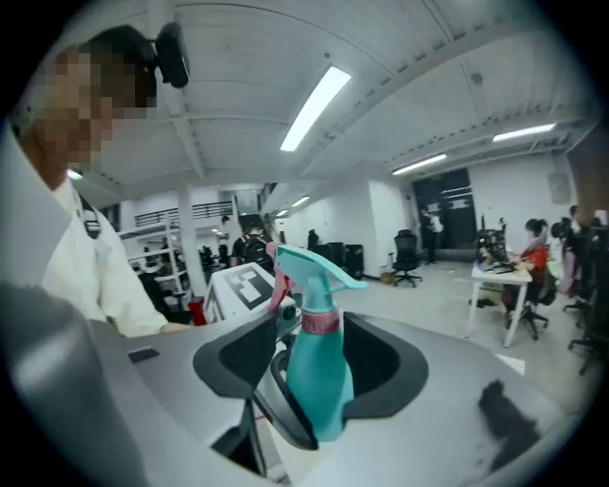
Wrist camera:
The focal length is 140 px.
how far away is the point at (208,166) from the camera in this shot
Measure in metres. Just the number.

2.34

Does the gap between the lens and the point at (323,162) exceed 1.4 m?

yep

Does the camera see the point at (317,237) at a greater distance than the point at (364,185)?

yep

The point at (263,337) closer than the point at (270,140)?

yep

